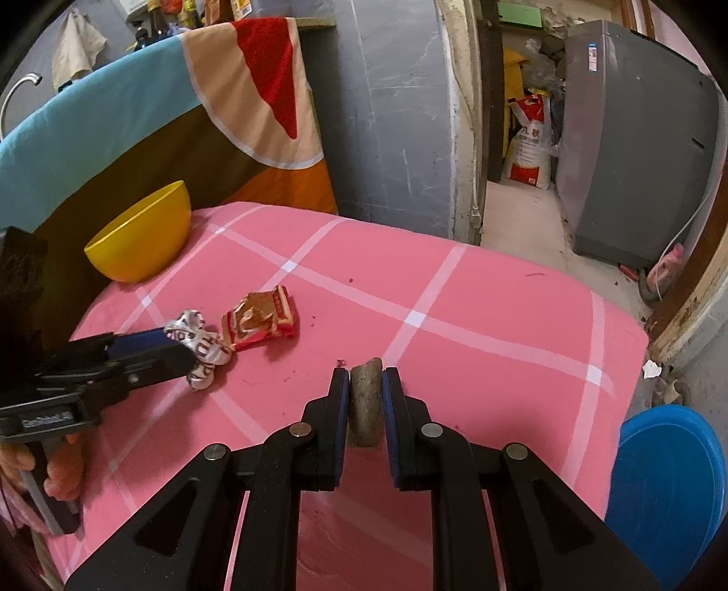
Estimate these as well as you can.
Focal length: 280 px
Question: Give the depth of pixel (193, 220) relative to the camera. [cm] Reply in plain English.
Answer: I'd say 28.9 cm.

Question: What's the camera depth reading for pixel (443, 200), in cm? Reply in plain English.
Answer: 56.4 cm or so.

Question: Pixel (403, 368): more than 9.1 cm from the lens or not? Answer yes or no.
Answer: yes

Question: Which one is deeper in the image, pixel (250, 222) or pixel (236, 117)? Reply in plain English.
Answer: Pixel (236, 117) is further.

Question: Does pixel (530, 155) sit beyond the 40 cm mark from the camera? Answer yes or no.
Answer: yes

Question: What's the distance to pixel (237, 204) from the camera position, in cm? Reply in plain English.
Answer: Looks like 29.5 cm.

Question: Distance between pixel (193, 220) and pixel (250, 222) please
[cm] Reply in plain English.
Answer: Close to 10.7 cm.

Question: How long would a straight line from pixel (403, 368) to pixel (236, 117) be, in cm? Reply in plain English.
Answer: Roughly 38.8 cm in a straight line.

